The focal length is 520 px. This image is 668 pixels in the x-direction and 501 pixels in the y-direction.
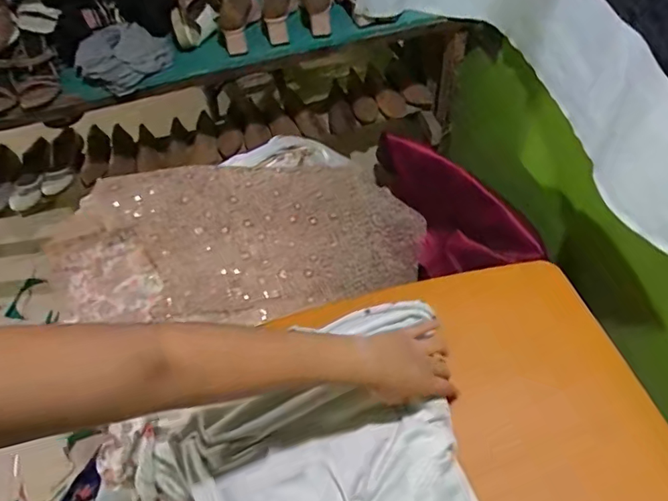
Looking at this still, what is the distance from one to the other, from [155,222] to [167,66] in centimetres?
51.3

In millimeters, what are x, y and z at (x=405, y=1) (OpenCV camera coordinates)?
(204, -718, 1482)

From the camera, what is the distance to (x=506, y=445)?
0.71 m

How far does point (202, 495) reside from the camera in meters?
0.51

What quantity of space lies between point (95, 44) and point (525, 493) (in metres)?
1.27

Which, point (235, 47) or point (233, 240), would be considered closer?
point (233, 240)

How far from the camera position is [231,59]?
4.055 feet

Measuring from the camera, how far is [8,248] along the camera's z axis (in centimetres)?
178.2

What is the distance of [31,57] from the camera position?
1213 mm

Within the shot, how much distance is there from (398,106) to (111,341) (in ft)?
4.90

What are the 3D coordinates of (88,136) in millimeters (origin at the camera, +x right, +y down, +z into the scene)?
(-798, -369, 1677)

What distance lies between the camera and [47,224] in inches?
71.23

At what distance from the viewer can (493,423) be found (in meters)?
0.73

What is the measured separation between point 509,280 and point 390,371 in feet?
1.00

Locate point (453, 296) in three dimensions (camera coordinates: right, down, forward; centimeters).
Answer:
(16.2, 6.2, 70.1)

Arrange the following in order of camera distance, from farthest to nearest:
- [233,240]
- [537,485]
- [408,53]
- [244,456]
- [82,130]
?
1. [408,53]
2. [82,130]
3. [233,240]
4. [537,485]
5. [244,456]

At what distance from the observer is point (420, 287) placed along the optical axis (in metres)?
0.69

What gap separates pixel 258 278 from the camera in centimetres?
83.7

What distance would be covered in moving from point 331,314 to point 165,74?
833 mm

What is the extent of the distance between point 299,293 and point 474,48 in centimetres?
96.1

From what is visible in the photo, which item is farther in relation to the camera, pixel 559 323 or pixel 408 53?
pixel 408 53

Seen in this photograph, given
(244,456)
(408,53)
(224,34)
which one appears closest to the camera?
(244,456)

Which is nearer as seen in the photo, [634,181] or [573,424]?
[573,424]
